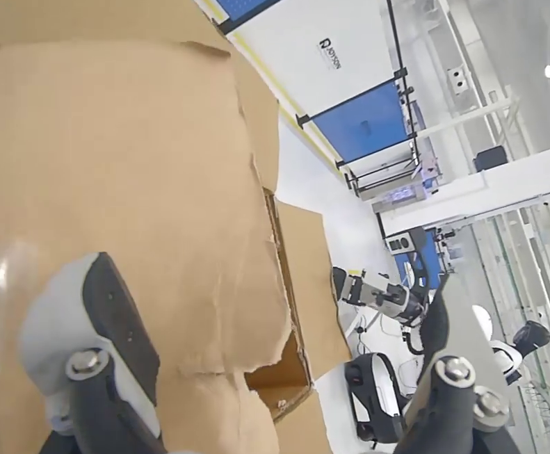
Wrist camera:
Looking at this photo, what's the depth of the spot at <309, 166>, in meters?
Around 3.552 m

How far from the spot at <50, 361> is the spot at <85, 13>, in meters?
Around 0.205 m

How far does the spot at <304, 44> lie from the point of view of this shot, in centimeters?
Around 264.9 cm

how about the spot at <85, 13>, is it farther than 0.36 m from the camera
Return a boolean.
False

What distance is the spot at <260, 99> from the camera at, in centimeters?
Around 38.9 cm

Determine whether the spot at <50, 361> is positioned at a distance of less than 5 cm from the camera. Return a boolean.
False

